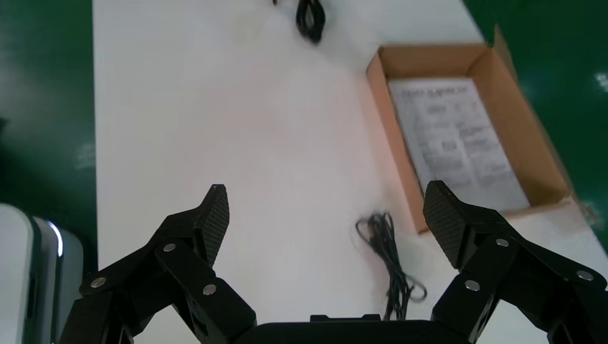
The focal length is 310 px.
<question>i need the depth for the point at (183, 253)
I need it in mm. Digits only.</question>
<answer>96</answer>
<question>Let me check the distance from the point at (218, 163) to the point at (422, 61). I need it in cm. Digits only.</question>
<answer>31.1</answer>
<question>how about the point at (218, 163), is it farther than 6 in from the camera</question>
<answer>Yes.</answer>
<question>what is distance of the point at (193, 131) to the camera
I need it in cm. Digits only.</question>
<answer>36.2</answer>
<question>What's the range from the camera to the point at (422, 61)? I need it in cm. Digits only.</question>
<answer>43.6</answer>
